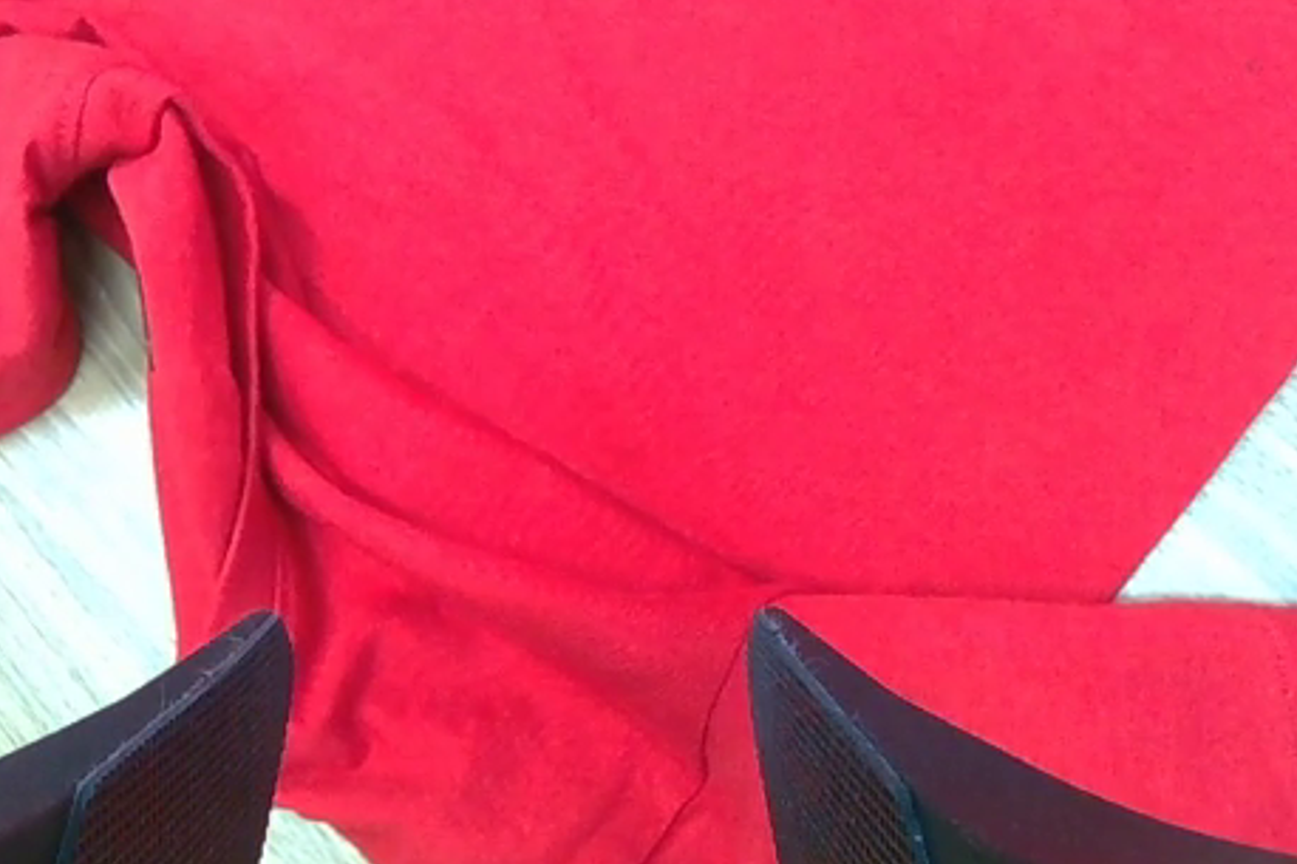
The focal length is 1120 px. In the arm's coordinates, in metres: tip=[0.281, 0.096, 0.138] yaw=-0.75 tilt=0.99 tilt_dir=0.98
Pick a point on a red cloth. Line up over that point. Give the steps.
Red cloth: pixel (666, 222)
Going straight down, the gripper lands at: (637, 620)
Gap right in the picture ≈ 0.007 m
Gap up in the picture ≈ 0.097 m
Picture right, in the arm's axes = (cos(yaw), sin(yaw)) = (cos(-0.75), sin(-0.75)) = (0.732, -0.682)
Picture up, in the arm's axes = (-sin(yaw), cos(yaw)) = (0.682, 0.732)
Move = gap right · picture right + gap up · picture up = 0.007 · (0.732, -0.682) + 0.097 · (0.682, 0.732) = (0.071, 0.066) m
New position = tip + move = (0.281, 0.096) + (0.071, 0.066) = (0.352, 0.162) m
Distance to move = √(0.071² + 0.066²) = 0.097 m
Already lined up (within 0.02 m)? 0.097 ≥ 0.02, so no
